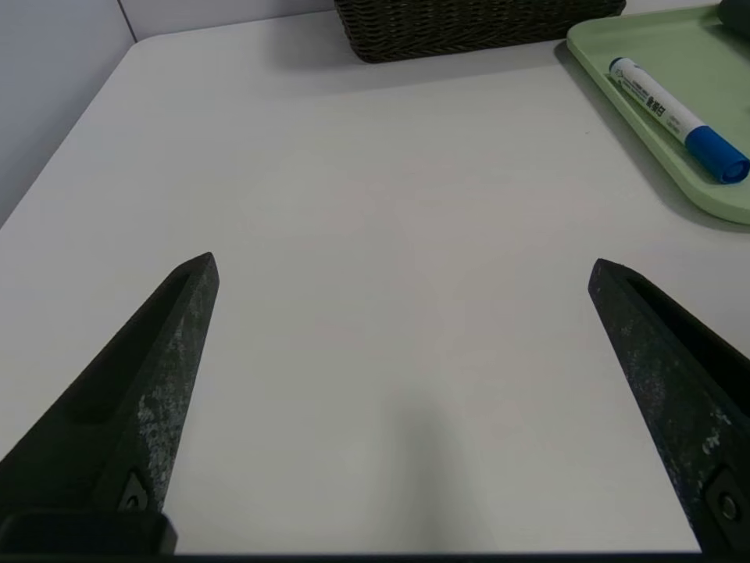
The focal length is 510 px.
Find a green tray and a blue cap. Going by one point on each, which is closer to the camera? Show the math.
Green tray: at (724, 75), depth ~ 35.5 cm
Blue cap: at (724, 161), depth ~ 27.1 cm
Compare the depths: 27.1 < 35.5
Closer to the camera: blue cap
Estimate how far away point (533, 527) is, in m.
0.172
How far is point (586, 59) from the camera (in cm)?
37.3
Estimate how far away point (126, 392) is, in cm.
7.9
